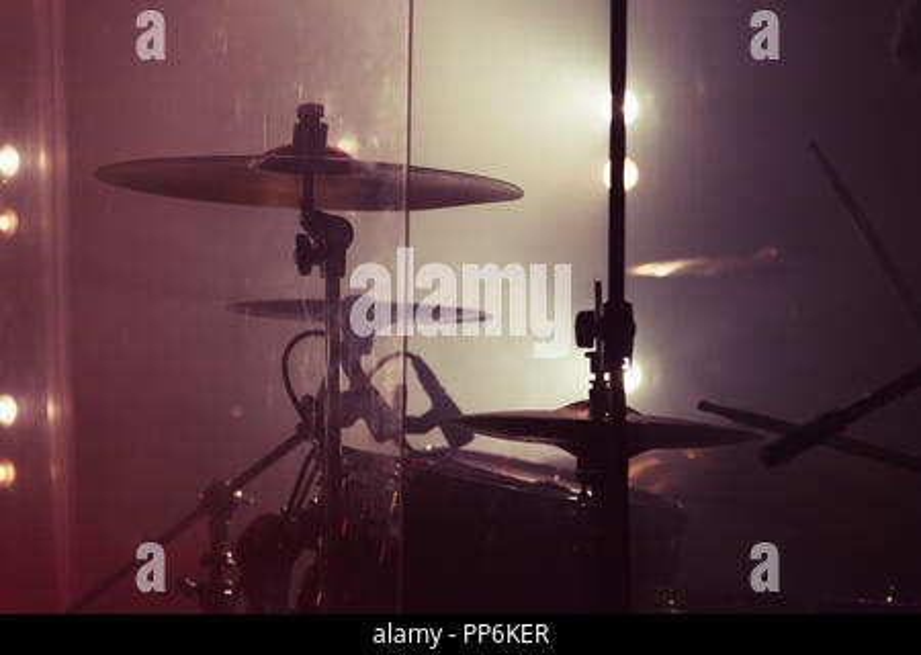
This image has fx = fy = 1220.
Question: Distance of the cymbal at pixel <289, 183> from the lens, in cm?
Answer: 132.6 centimeters.

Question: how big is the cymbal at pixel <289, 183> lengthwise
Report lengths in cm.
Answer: 46.1 centimeters.

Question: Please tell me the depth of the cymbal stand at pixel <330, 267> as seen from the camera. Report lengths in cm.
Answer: 127.7 centimeters.

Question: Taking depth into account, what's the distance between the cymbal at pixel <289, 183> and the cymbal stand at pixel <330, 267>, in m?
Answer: 0.117 meters.

